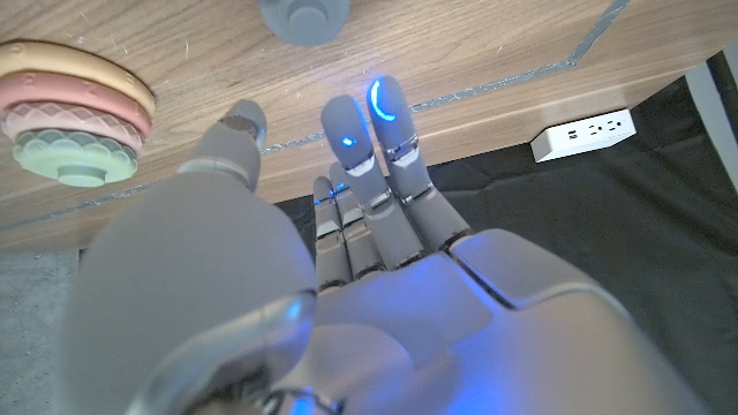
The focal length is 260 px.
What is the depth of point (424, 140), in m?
0.440
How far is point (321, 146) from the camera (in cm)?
39.6
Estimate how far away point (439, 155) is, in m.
0.525
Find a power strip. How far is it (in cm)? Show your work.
Location: (588, 134)
Endpoints: (579, 121), (586, 151)
Size in the image = sqrt((586 - 579)^2 + (151 - 121)^2) = 31 px
True size ≈ 5.6 cm
Depth = focal length * true size / size in the image = 260 * 5.6 / 31 = 47.0 cm
